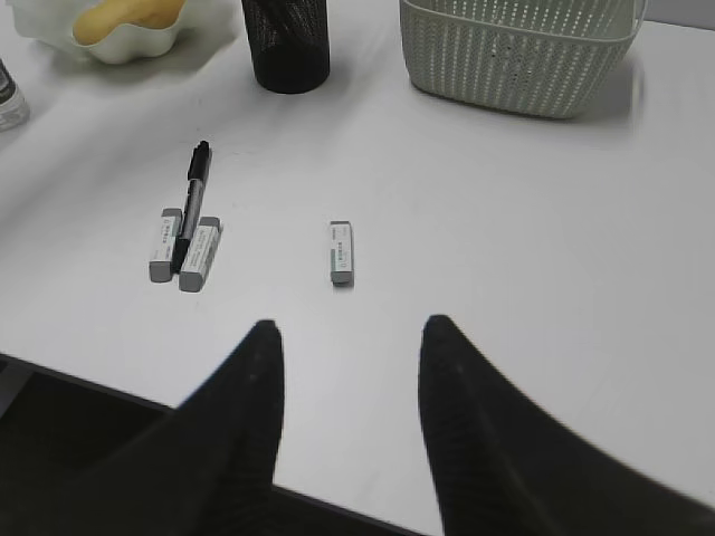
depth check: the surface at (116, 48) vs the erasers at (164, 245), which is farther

The surface at (116, 48).

